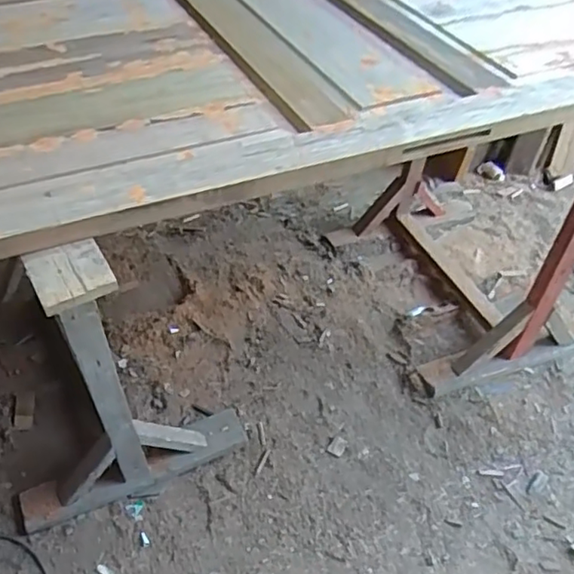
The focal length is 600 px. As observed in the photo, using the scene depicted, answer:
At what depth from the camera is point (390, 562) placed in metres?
1.41

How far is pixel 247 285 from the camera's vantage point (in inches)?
80.45

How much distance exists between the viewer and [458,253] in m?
2.31

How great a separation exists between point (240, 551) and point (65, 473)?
19.18 inches

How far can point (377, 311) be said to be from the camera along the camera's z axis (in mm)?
2030

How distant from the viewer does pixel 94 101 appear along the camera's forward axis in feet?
3.61

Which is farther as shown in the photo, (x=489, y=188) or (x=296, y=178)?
(x=489, y=188)

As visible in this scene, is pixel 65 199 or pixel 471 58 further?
pixel 471 58

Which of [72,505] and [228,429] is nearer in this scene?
[72,505]

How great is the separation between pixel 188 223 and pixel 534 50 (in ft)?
4.29

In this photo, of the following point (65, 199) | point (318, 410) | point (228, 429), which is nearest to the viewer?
point (65, 199)

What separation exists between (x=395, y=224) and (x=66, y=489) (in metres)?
1.49

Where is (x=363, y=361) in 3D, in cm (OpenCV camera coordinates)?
(22.2, 24.3, 187.5)

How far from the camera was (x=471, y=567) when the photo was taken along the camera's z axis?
141.5 centimetres

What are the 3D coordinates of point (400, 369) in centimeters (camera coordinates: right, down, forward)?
(32.9, 26.4, 186.6)

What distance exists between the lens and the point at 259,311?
197.3 cm

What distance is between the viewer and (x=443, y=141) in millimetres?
1110

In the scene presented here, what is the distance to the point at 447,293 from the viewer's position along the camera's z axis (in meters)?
2.21

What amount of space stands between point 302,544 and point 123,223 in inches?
37.25

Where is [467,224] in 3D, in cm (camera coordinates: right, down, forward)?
(64.5, -20.2, 241.2)

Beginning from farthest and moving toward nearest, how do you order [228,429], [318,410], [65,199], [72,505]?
1. [318,410]
2. [228,429]
3. [72,505]
4. [65,199]

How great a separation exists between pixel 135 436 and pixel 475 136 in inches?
35.04

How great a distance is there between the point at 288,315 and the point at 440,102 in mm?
931
